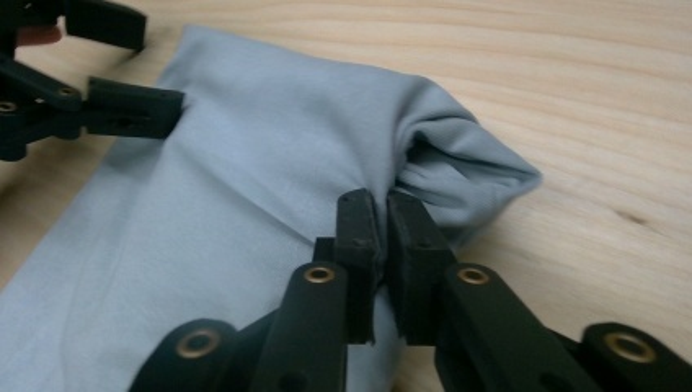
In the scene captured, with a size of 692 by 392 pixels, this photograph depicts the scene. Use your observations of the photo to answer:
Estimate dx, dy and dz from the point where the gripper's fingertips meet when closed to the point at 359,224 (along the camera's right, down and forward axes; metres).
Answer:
(-0.005, 0.000, -0.029)

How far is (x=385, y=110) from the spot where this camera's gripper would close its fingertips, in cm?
3.4

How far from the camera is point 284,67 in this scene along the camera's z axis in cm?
16.3

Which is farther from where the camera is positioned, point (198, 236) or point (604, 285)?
point (198, 236)

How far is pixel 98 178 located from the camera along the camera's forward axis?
189mm

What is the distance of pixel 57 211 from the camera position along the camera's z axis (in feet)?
0.63

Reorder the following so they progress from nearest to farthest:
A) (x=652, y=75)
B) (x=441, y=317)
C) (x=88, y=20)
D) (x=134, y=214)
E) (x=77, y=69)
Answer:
(x=441, y=317) < (x=652, y=75) < (x=134, y=214) < (x=88, y=20) < (x=77, y=69)

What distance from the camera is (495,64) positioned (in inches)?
5.90

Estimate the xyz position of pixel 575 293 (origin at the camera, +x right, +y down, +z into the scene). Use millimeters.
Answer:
(71, 30, 109)

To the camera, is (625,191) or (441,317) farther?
(625,191)

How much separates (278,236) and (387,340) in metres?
0.06

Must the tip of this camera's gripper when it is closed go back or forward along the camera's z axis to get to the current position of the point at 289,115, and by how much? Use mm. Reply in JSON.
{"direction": "forward", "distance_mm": 40}

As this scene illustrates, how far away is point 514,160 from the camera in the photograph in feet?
0.33

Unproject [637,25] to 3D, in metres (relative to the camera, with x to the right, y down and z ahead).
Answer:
(0.115, -0.067, 0.139)

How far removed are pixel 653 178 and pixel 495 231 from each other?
5.7 cm

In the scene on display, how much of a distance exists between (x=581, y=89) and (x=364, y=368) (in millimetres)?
129

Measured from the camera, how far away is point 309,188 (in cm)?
13.1

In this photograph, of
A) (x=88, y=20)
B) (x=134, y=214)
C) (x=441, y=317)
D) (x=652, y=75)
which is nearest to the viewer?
(x=441, y=317)

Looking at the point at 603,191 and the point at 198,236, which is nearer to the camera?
the point at 603,191

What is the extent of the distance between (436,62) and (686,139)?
0.305ft

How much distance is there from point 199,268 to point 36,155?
0.529ft

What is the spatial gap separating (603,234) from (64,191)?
0.828 feet

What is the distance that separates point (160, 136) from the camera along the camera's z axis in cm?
17.4

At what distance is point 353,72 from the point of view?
0.13 metres

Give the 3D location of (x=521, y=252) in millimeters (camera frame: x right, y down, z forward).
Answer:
(59, 19, 119)

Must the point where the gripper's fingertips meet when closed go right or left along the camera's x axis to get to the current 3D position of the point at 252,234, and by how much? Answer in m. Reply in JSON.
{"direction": "left", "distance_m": 0.045}

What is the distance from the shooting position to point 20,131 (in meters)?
0.13
